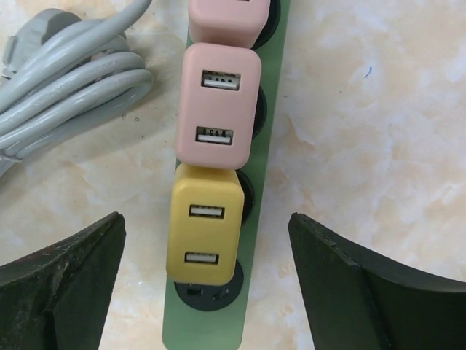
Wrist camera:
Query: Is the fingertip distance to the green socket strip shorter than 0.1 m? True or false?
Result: True.
